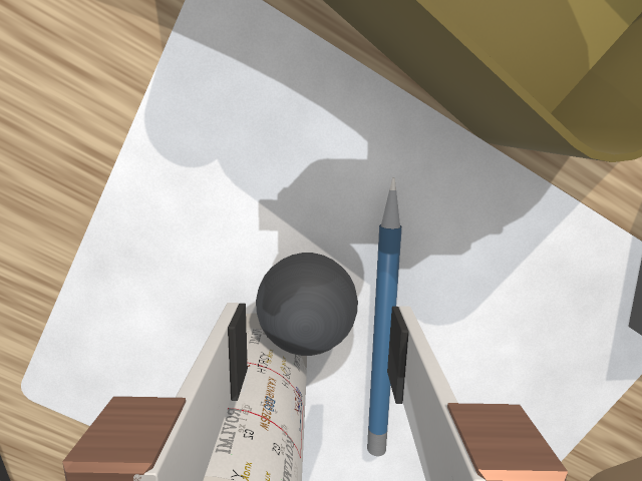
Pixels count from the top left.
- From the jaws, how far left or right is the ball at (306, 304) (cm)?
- Left: 0.5 cm.
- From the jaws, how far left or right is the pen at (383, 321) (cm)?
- Right: 3.0 cm.
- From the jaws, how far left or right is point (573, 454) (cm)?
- Right: 14.0 cm.
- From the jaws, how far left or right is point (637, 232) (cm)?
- Right: 14.8 cm.
